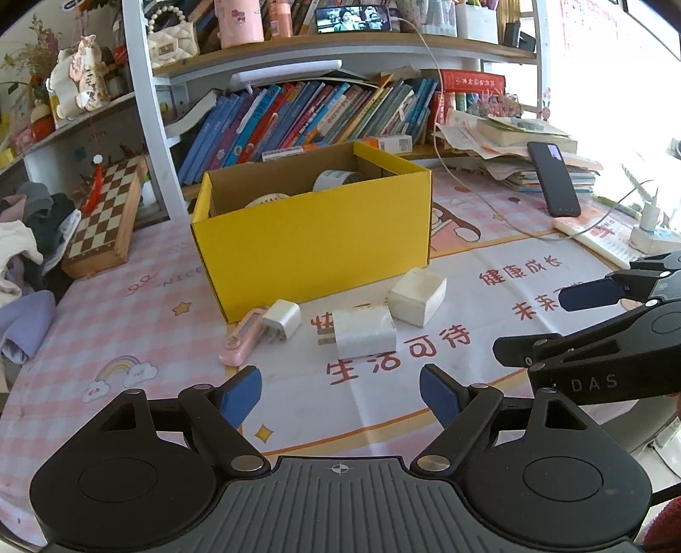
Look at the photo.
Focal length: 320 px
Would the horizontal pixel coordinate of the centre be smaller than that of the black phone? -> Yes.
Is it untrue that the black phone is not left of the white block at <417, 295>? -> No.
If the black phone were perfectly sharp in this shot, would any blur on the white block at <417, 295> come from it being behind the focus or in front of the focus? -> In front of the focus.
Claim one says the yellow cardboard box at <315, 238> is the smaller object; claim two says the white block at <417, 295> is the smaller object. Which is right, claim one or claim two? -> Claim two.
